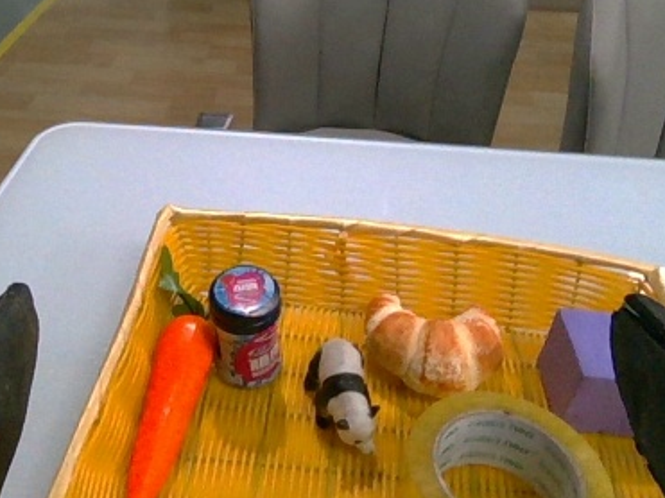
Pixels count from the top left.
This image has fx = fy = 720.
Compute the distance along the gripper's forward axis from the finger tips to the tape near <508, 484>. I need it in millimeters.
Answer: 206 mm
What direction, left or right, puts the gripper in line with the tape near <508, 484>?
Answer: Right
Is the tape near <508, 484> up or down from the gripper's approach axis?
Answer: Down
